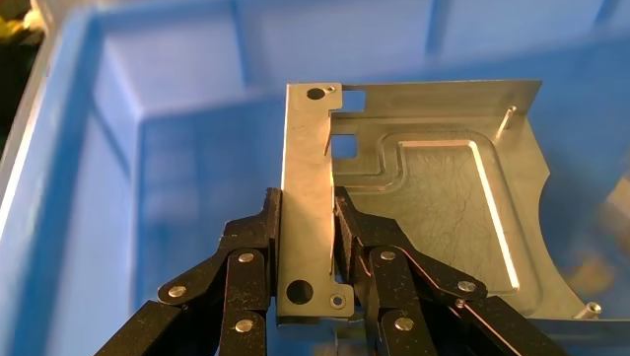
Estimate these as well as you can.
Give the depth of the spot at (432, 42) relative to the camera. Write numbers in words.
=> Thirty centimetres.
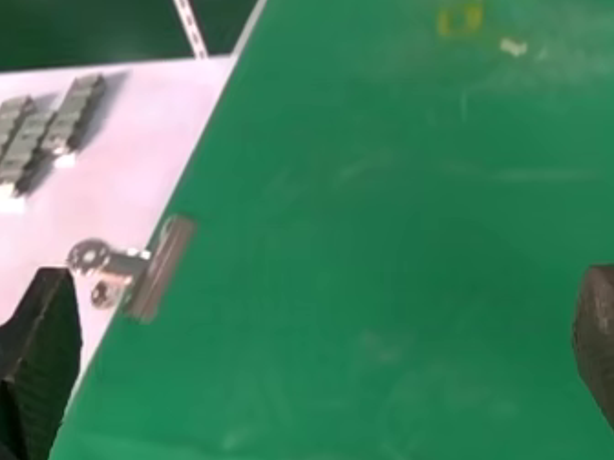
Give the depth of the spot at (105, 42) relative to the camera. Write numbers in words.
=> Two hundred forty-seven centimetres.
